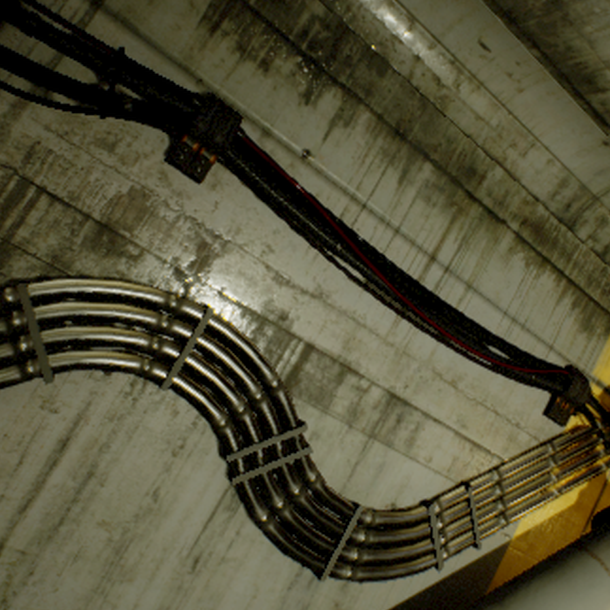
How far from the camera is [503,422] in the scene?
4021 millimetres

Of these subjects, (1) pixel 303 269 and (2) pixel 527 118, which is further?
(2) pixel 527 118

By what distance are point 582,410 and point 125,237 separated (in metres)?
3.27

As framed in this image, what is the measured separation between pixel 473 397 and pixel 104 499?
2238 mm

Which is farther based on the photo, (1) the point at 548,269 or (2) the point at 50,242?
(1) the point at 548,269

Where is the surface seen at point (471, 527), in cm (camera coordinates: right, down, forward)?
(108, 143, 393)

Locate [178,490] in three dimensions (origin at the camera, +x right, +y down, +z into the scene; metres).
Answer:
(-0.64, 0.93, 3.20)

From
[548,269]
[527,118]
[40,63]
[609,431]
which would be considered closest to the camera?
[40,63]

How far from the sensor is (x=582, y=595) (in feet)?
11.7

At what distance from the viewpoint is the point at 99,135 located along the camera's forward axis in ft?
9.13

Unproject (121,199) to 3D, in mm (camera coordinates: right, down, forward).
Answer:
(-851, -502, 2864)

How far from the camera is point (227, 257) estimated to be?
10.2 feet

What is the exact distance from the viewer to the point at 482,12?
10.1 ft

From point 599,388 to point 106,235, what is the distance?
3553 millimetres

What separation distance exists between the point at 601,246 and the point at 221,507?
305 centimetres

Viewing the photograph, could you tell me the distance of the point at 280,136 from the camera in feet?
10.2

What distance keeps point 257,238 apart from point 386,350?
3.40 feet

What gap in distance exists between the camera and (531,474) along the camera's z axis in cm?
408

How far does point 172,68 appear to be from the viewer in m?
2.86

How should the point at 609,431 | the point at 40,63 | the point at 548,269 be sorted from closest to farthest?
the point at 40,63 → the point at 548,269 → the point at 609,431

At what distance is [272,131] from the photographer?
10.2ft

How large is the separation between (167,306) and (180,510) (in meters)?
1.08

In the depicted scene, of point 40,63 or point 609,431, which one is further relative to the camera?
point 609,431
